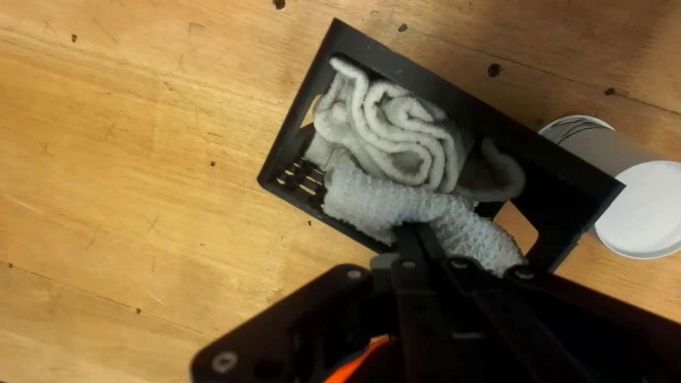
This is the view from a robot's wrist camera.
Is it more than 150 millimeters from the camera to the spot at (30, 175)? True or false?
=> True
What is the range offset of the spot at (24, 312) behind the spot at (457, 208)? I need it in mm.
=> About 230 millimeters
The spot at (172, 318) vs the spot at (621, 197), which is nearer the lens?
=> The spot at (621, 197)
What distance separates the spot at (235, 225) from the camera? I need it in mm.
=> About 331 millimeters
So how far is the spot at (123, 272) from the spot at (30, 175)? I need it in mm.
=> About 116 millimeters
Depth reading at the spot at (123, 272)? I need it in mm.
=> About 361 millimeters
